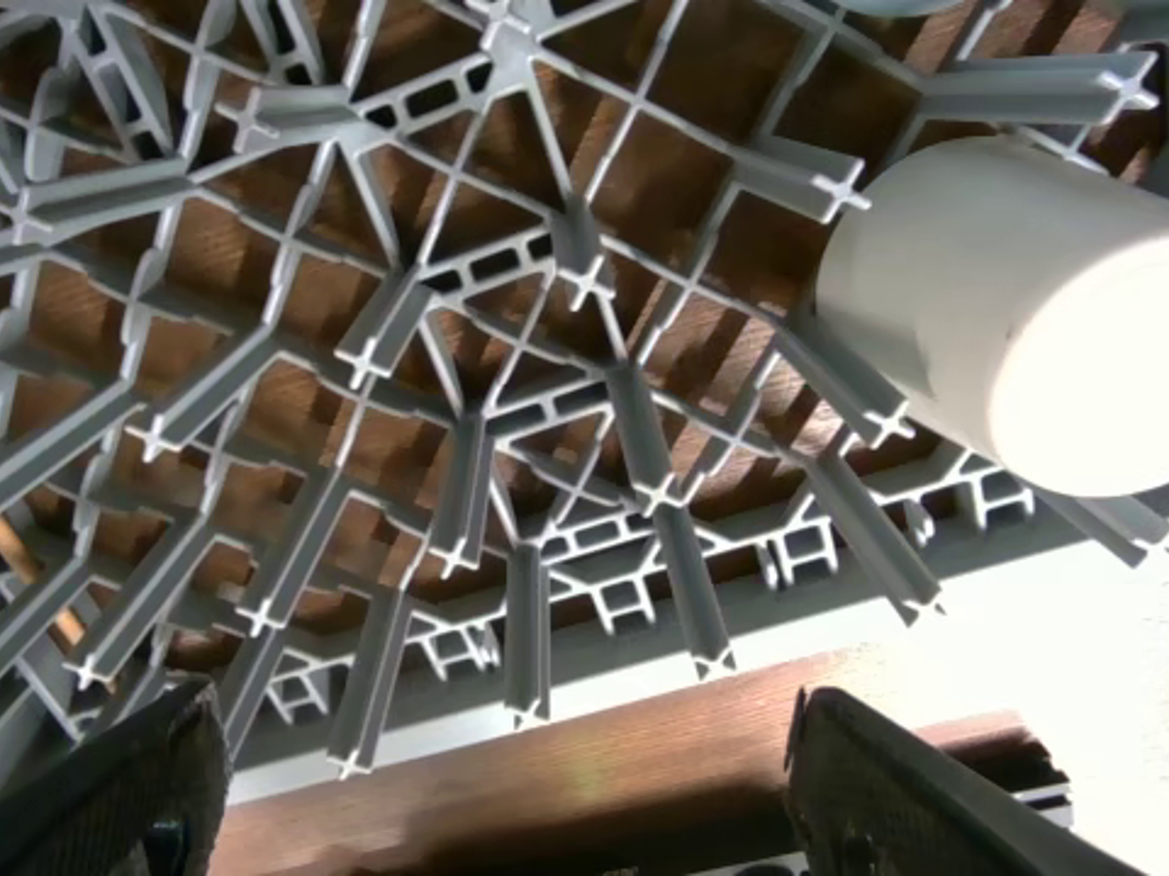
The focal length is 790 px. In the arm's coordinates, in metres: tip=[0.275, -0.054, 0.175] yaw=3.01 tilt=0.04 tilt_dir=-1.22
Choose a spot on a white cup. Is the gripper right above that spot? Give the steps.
White cup: pixel (1070, 317)
Going straight down, the gripper lands at: (523, 352)
Gap right in the picture ≈ 0.105 m
Gap up in the picture ≈ 0.033 m
Picture right, in the arm's axes = (cos(yaw), sin(yaw)) = (cos(3.01), sin(3.01)) = (-0.991, 0.131)
Picture up, in the arm's axes = (-sin(yaw), cos(yaw)) = (-0.131, -0.991)
Move = gap right × picture right + gap up × picture up = 0.105 × (-0.991, 0.131) + 0.033 × (-0.131, -0.991) = (-0.108, -0.019) m
Goal = tip + move = (0.275, -0.054) + (-0.108, -0.019) = (0.167, -0.073) m
Length of the move = √((-0.108)² + (-0.019)²) = 0.110 m
Lined up (within 0.02 m)? 0.110 ≥ 0.02, so no
